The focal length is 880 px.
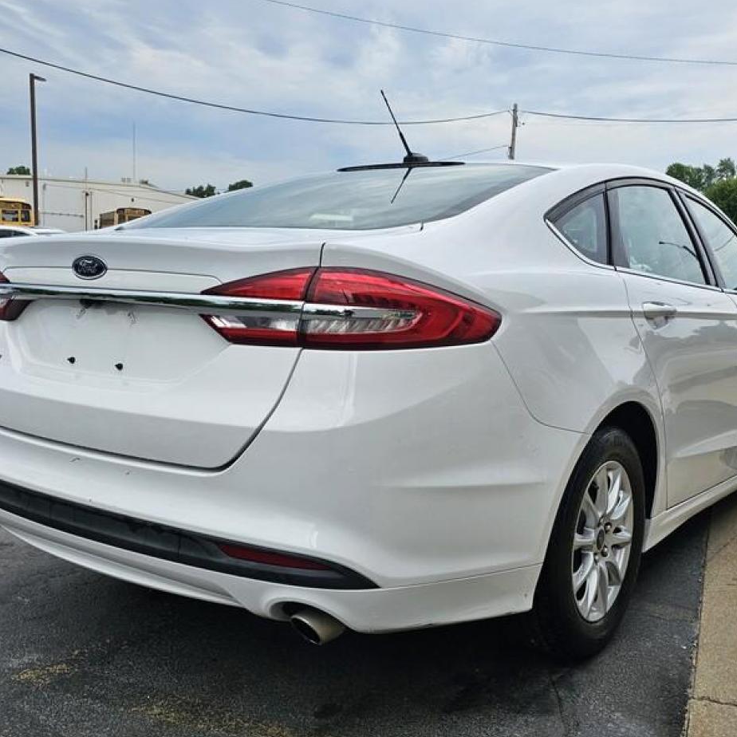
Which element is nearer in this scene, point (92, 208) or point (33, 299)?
point (33, 299)

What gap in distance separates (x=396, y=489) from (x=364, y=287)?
1.57ft

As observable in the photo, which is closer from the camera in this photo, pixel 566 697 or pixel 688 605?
pixel 566 697

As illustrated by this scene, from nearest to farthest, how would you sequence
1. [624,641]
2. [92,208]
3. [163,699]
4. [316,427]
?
[316,427]
[163,699]
[624,641]
[92,208]

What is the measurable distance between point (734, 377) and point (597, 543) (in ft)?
4.38

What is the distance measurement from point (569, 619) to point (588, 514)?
325 millimetres

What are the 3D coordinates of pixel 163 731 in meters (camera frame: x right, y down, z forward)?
(-0.55, 0.98, 2.36)

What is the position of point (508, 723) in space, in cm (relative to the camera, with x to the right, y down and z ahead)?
(39, 99, 243)

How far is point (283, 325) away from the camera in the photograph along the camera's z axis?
2078 mm

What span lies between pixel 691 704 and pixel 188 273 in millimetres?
1899

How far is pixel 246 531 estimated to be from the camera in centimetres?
207

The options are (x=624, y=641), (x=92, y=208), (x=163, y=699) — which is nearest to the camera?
(x=163, y=699)

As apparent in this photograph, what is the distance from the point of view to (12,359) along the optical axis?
2.65 meters

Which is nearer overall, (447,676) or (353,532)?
(353,532)

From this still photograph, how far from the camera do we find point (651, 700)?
2572mm

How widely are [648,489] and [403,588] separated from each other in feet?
4.39

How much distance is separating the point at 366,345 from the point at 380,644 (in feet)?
4.28

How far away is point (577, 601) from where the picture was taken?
2.65 metres

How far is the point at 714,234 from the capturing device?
160 inches

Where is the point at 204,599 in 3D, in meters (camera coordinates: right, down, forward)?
(-0.41, 0.58, 2.22)

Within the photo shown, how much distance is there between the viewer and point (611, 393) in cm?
261

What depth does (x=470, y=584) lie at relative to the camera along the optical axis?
88.1 inches

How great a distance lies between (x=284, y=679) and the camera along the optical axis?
265 cm
